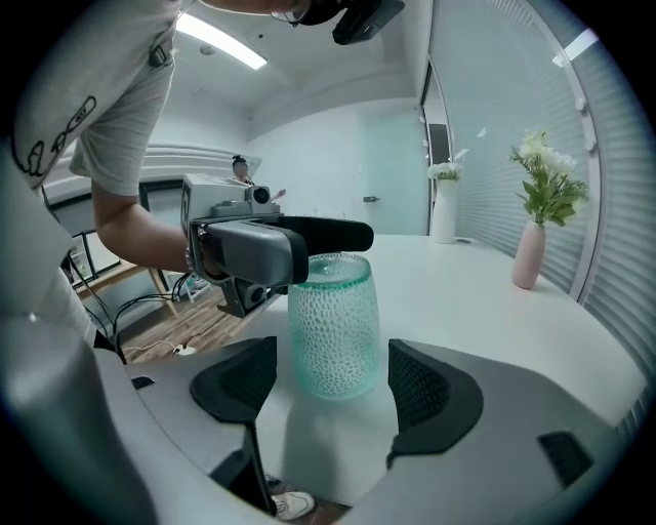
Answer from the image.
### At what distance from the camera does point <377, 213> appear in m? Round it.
About 2.0 m.

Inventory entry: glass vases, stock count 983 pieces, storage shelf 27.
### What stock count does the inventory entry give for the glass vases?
The entry gives a stock count of 983 pieces.

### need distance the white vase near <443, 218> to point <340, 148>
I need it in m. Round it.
My estimate is 2.0 m.

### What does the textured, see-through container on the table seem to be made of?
Greenish glass, or clear plastic

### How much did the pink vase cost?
The photo can't tell us that.

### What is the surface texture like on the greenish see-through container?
Bumpy, with a dimpled pattern

